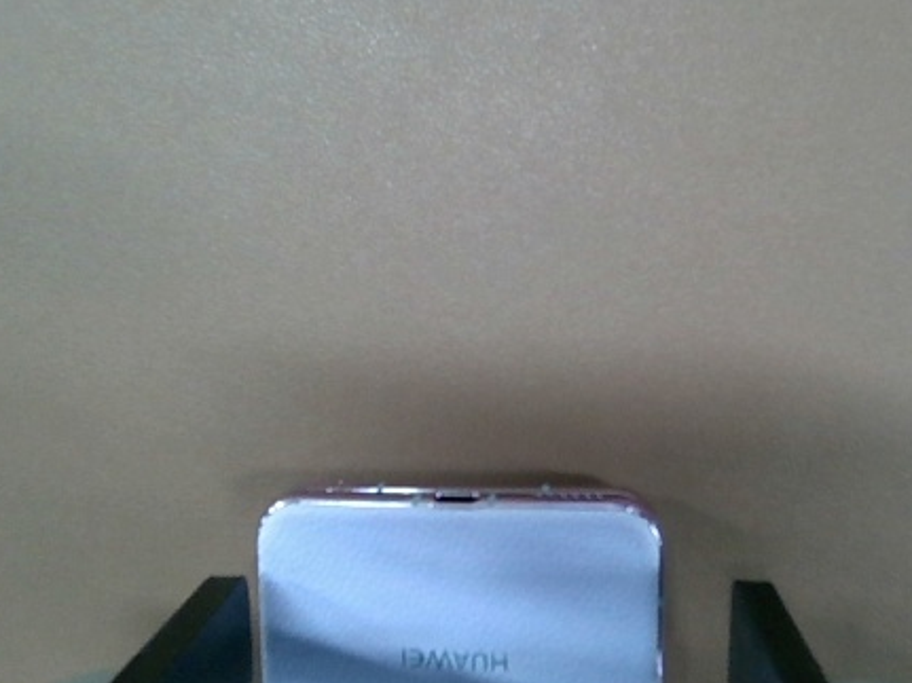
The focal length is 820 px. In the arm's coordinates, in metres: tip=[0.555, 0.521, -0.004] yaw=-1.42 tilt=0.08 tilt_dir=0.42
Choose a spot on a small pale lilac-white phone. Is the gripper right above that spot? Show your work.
Small pale lilac-white phone: at (462, 660)
Spot straight below the gripper: (497, 601)
Error right in the image ≈ -0.004 m
Error up in the image ≈ -0.002 m
Image right, in the arm's axes = (cos(yaw), sin(yaw)) = (cos(-1.42), sin(-1.42)) = (0.150, -0.989)
Image up, in the arm's axes = (-sin(yaw), cos(yaw)) = (0.989, 0.150)
Move = error right × image right + error up × image up = -0.004 × (0.150, -0.989) + (-0.002) × (0.989, 0.150) = (-0.003, 0.004) m
Target = tip + move = (0.555, 0.521) + (-0.003, 0.004) = (0.552, 0.525) m
Length of the move = √((-0.003)² + 0.004²) = 0.005 m
Lined up (within 0.02 m)? 0.005 < 0.02, so yes
